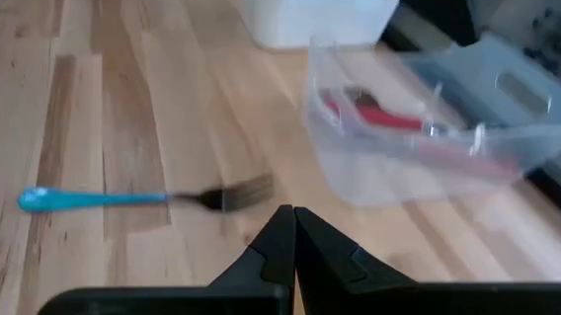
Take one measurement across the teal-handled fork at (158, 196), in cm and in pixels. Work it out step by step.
Real span ≈ 17.5 cm
Edges: (19, 204), (271, 191)
Apparent span = √((271 - 19)² + (204 - 191)²) = 252 px
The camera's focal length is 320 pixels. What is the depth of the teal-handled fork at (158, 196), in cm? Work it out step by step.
Distance = focal length × real span / apparent span = 320 × 17.5 / 252 = 22.2 cm
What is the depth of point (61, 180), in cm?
23.5
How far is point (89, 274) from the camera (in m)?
0.194
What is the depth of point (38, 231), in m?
0.208
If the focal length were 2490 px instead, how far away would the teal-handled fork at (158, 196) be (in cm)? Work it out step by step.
Distance = focal length × real span / apparent span = 2490 × 17.5 / 252 = 172.9 cm
